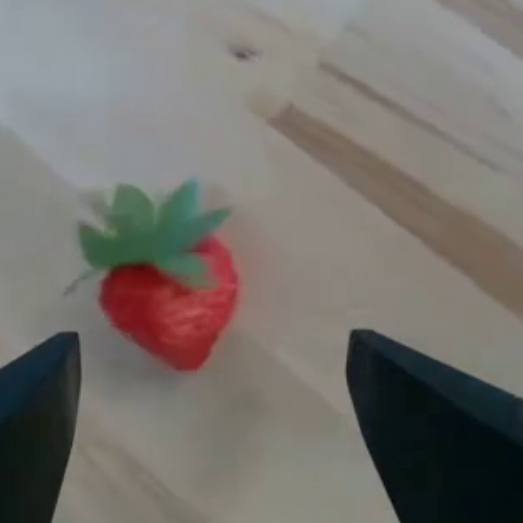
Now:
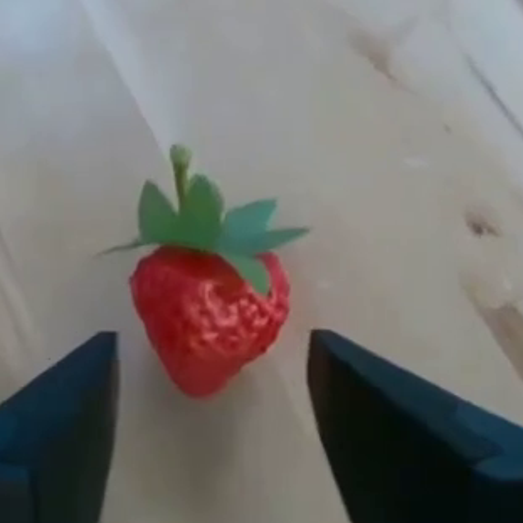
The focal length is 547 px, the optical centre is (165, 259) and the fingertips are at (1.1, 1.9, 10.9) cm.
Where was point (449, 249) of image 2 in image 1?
[227, 81]
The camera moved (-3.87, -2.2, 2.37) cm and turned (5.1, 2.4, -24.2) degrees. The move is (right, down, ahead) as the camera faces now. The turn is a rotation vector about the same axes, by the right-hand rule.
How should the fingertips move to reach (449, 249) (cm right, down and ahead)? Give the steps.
In image 1: (227, 81)
Lens distortion: small
Corrected for the turn = (227, 81) rotated by (-5.1, -2.4, 24.2) degrees = (259, 168)
Shift in x = 259 - 449 = -190 px
Pixels from centre = 259 - 165 = 94 px
Depth = (focal length * move right - pixels from centre * move ahead) / shift = (547 * (-3.87) - 94 * 2.37) / (-190) = (-2116.89 - 222.78) / (-190) = -2339.67 / (-190) = 12.3 cm
Right of the camera = (x - centre x) * depth / focal length = (449 - 165) * 12.3 / 547 = 6.4 cm
Down from the camera = (y - centre y) * depth / focal length = (249 - 259) * 12.3 / 547 = -0.2 cm
From the fingertips = (right, down, depth) - fingertips = (6.4, -0.2, 12.3) - (1.1, 1.9, 10.9) = (5.3, -2.1, 1.4) cm
Would closing now pinch that exact spot? no
